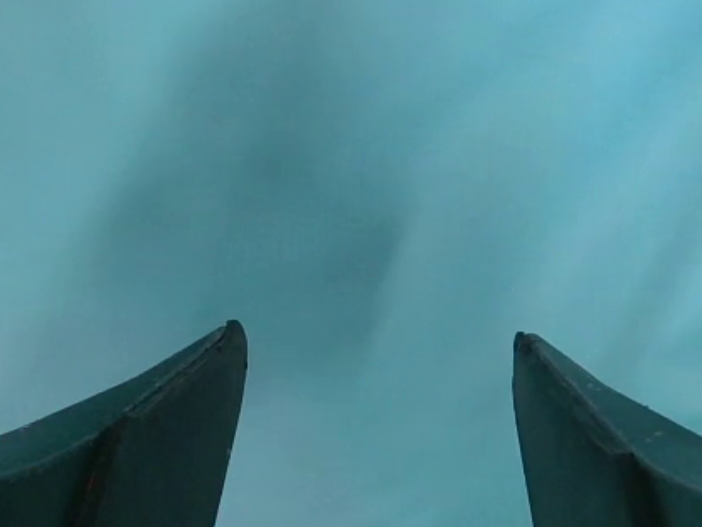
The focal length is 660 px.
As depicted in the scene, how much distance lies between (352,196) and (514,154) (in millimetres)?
58

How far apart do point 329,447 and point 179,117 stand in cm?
11.6

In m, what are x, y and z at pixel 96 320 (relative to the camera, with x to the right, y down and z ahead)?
(-0.076, 0.017, 0.203)

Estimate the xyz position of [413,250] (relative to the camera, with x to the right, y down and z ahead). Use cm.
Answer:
(2.1, -0.4, 22.0)

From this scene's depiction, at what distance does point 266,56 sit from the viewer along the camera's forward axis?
0.663 ft

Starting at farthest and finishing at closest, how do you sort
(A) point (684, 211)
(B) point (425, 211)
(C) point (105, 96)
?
(A) point (684, 211)
(B) point (425, 211)
(C) point (105, 96)

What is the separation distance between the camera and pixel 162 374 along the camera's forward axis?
4.45 inches

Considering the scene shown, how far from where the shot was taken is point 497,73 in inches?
8.57

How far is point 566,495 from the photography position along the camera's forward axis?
3.87 inches

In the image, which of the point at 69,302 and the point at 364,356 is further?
the point at 364,356

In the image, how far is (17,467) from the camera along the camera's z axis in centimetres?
7.4

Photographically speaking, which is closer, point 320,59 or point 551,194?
point 320,59

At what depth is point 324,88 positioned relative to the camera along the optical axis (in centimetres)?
20.7

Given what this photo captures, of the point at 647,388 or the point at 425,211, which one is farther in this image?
the point at 647,388

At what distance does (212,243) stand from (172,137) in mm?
34

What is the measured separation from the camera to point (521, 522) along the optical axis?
24.3 centimetres

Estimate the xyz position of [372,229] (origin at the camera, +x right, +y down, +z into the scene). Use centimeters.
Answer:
(0.7, -1.1, 21.6)

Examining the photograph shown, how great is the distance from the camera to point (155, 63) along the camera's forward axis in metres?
0.196

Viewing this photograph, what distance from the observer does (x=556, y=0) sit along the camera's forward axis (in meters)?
0.219

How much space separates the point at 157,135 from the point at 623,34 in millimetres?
161

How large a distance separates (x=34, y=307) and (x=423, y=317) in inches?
4.70

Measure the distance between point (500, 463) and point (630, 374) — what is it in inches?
2.40

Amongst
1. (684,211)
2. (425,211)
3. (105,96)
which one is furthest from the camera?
(684,211)
